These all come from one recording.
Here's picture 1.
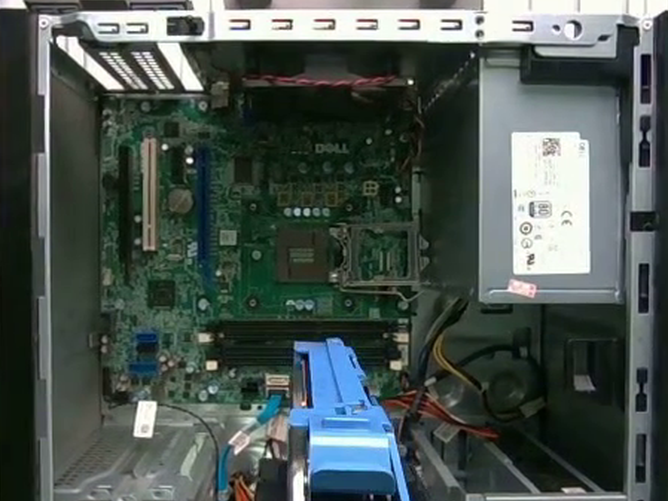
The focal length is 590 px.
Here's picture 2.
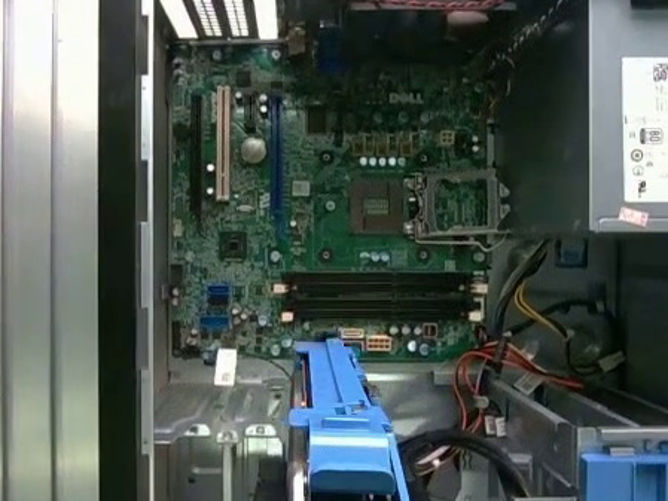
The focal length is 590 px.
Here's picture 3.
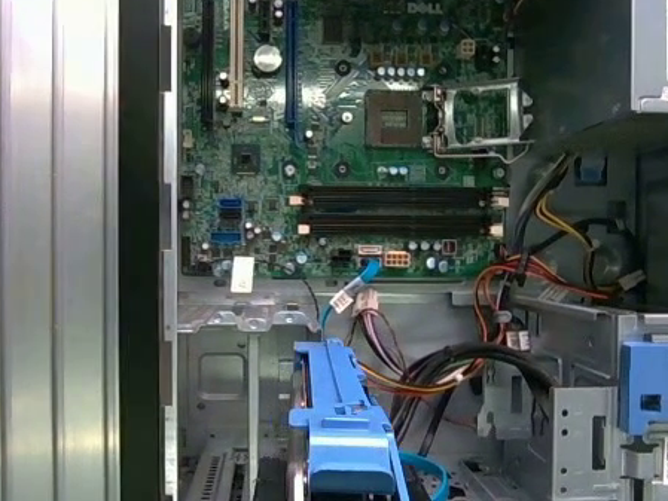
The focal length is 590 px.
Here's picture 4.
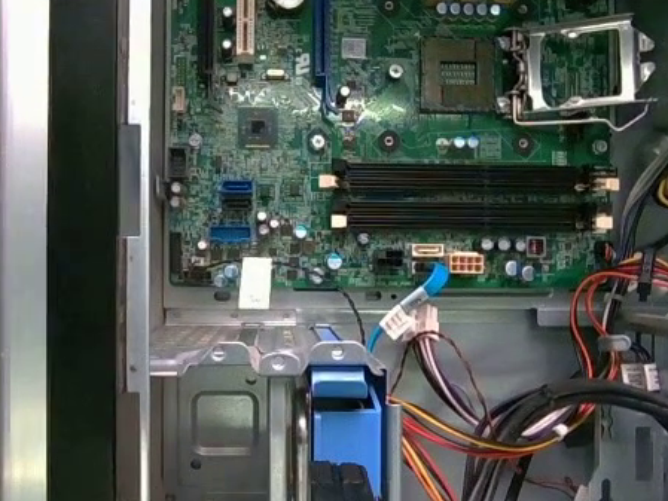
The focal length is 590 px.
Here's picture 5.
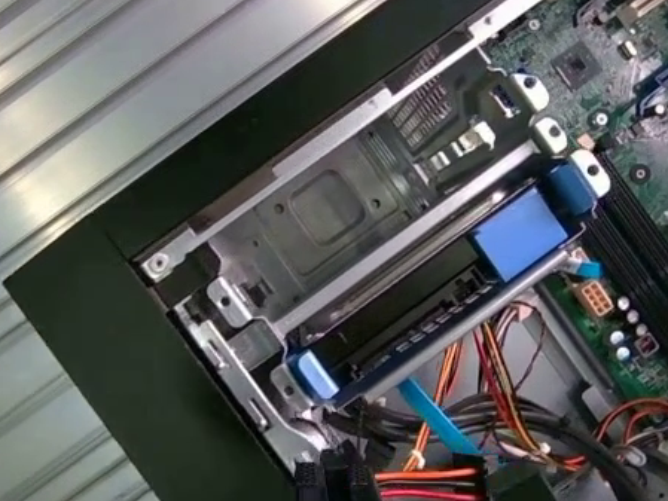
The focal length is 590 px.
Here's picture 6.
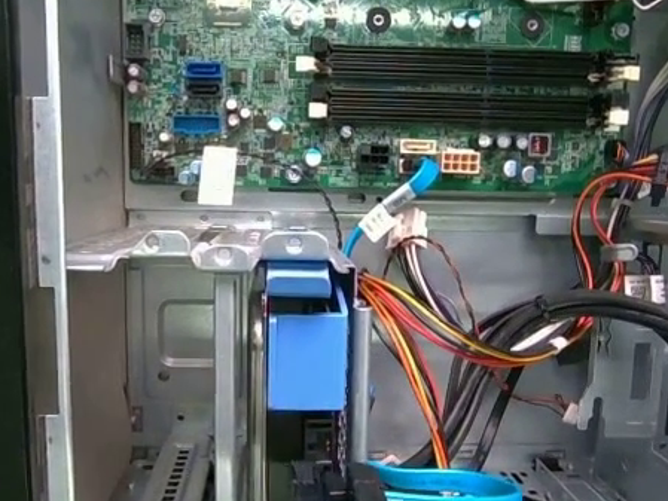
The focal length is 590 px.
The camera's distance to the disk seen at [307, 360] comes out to 15.4 centimeters.
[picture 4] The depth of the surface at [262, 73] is 31.8 centimeters.
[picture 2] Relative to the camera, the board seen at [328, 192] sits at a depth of 45.4 centimeters.
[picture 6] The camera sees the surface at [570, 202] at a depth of 30.8 centimeters.
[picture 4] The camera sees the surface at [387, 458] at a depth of 18.8 centimeters.
